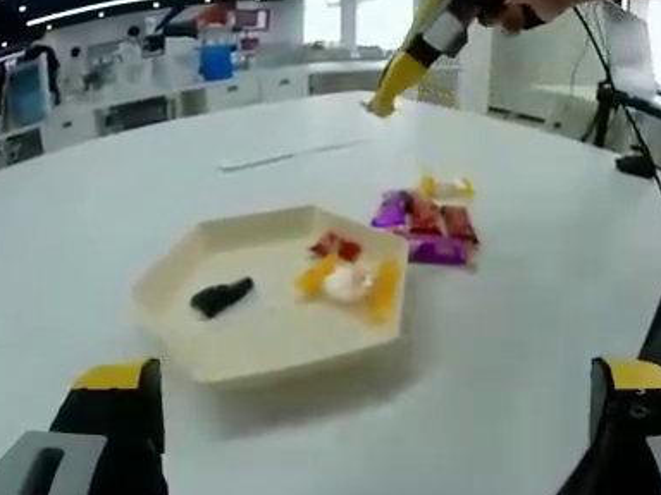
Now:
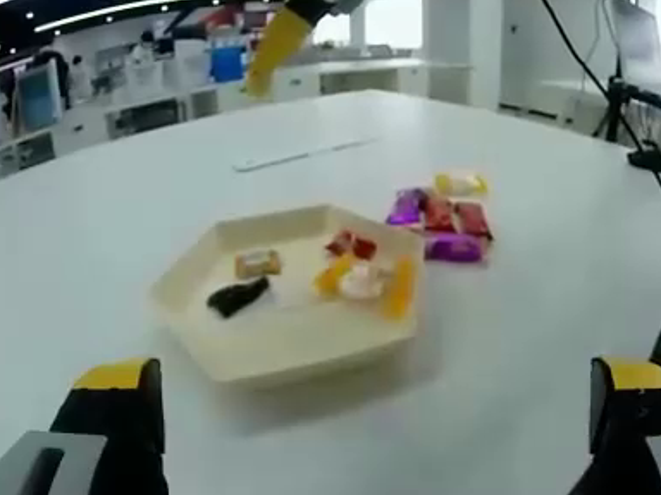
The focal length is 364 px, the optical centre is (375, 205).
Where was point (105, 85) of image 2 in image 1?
[95, 81]
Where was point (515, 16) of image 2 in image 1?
hidden
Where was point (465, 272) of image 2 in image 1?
[450, 274]
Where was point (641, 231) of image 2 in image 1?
[628, 236]
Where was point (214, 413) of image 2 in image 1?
[196, 414]
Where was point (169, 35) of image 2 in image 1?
[160, 32]
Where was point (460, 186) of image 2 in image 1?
[446, 189]
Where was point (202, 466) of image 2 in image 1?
[184, 468]
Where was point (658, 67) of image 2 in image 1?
[648, 74]
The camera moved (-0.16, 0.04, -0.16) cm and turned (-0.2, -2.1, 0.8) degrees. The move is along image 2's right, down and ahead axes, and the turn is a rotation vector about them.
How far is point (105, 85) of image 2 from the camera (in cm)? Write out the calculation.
Same point in image 1: (95, 81)
Lens distortion: too large to triangulate
Depth ~ 404.1 cm
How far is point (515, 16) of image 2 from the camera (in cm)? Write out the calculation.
Same point in image 1: hidden, so can't triangulate
Depth ~ 450.4 cm
